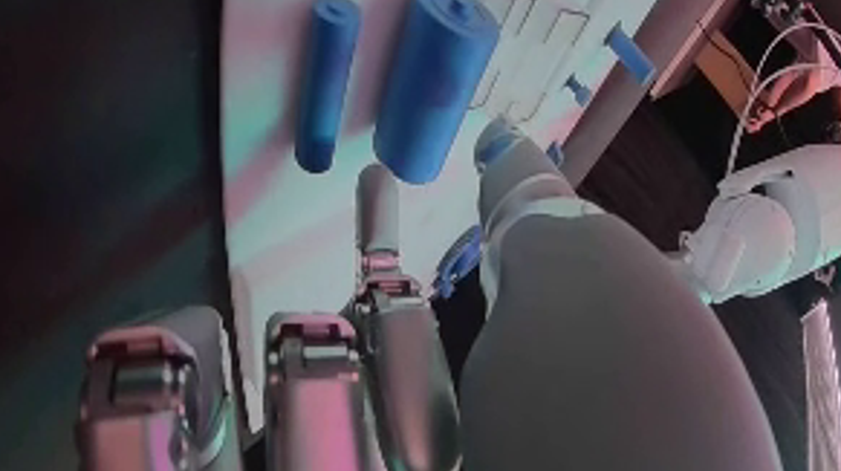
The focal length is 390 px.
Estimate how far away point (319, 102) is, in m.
0.11
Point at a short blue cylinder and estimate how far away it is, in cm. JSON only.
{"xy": [446, 41], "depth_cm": 11.8}
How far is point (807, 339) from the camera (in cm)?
221.7
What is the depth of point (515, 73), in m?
0.19
